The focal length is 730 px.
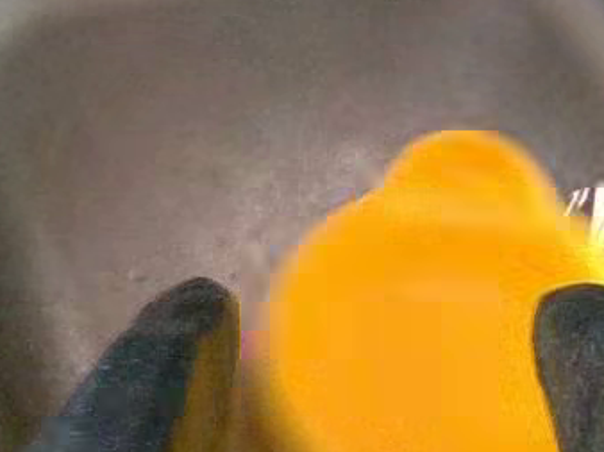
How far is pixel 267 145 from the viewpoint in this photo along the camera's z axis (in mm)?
277

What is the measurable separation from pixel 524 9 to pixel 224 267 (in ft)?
0.65

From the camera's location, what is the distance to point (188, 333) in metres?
0.08

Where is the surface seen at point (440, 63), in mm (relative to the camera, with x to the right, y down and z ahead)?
(62, -72, 318)

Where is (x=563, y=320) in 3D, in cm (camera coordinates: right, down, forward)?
(3.2, 1.2, 8.7)

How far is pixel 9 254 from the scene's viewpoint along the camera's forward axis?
0.23 m

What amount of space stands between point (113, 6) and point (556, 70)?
0.645ft

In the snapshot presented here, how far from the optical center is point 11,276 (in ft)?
0.73

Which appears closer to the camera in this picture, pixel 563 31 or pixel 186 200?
pixel 186 200

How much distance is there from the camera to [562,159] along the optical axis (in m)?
0.31

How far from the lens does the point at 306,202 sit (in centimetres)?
26.9

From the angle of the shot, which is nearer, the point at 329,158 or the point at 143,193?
the point at 143,193

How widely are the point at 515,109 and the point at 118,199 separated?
17.6 centimetres

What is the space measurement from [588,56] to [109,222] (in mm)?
229

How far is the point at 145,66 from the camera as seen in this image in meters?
0.28

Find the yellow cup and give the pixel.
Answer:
(444, 381)

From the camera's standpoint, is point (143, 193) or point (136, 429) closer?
point (136, 429)

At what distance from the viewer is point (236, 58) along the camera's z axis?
29.2cm
